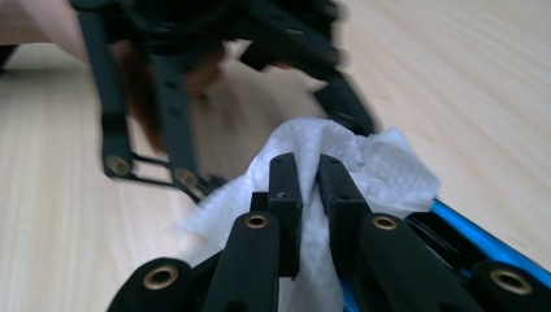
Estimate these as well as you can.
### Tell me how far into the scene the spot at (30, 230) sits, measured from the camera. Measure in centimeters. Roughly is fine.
About 15 cm.

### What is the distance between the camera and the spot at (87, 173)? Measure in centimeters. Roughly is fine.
About 16 cm.

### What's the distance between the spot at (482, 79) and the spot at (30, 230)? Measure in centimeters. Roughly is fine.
About 29 cm.

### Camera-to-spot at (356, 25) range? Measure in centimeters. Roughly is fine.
About 24 cm.

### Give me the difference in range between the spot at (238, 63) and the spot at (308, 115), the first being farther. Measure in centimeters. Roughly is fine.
About 3 cm.

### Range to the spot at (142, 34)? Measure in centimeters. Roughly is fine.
About 10 cm.

